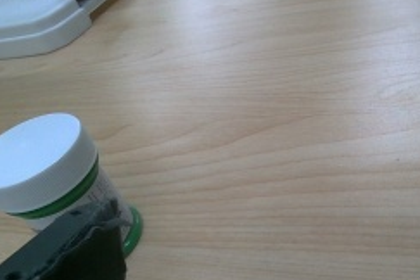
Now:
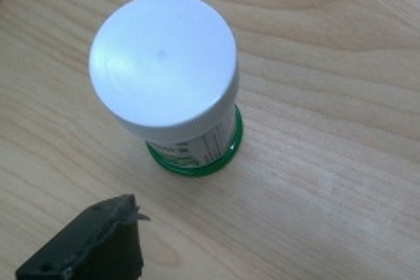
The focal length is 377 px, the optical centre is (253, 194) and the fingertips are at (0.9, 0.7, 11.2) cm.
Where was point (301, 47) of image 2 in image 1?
[184, 156]
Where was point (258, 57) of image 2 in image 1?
[151, 173]
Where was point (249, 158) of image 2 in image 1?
[148, 241]
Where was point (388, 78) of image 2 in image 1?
[256, 150]
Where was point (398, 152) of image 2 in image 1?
[280, 192]
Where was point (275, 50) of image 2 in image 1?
[164, 165]
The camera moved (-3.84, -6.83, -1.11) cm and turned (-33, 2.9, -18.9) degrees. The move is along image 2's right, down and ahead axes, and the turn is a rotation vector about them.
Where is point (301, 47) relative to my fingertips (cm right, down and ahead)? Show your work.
Match in image 1: (184, 156)
Lens distortion: small
Without the rotation = (184, 156) rotated by (33, -2.9, 18.9) degrees = (205, -141)
Parallax in y = -141 - 47 = -188 px
Pixels from centre = -141 - 194 = -335 px
Depth = (focal length * move down - pixels from centre * move ahead) / parallax = (377 * (-6.83) - (-335) * (-1.11)) / (-188) = (-2574.91 - 371.85) / (-188) = -2946.76 / (-188) = 15.7 cm
Right of the camera = (x - centre x) * depth / focal length = (301 - 253) * 15.7 / 377 = 2.0 cm
Down from the camera = (y - centre y) * depth / focal length = (47 - 194) * 15.7 / 377 = -6.1 cm
From the fingertips = (right, down, depth) - fingertips = (2.0, -6.1, 15.7) - (0.9, 0.7, 11.2) = (1.1, -6.8, 4.5) cm
Between the fingers? no
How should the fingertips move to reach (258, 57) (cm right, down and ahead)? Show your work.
Match in image 1: (151, 173)
Lens distortion: small
Without the rotation = (151, 173) rotated by (33, -2.9, 18.9) degrees = (158, -131)
Parallax in y = -131 - 57 = -188 px
Pixels from centre = -131 - 194 = -325 px
Depth = (focal length * move down - pixels from centre * move ahead) / parallax = (377 * (-6.83) - (-325) * (-1.11)) / (-188) = (-2574.91 - 360.75) / (-188) = -2935.66 / (-188) = 15.6 cm
Right of the camera = (x - centre x) * depth / focal length = (258 - 253) * 15.6 / 377 = 0.2 cm
Down from the camera = (y - centre y) * depth / focal length = (57 - 194) * 15.6 / 377 = -5.7 cm
From the fingertips = (right, down, depth) - fingertips = (0.2, -5.7, 15.6) - (0.9, 0.7, 11.2) = (-0.7, -6.4, 4.4) cm
Between the fingers? no
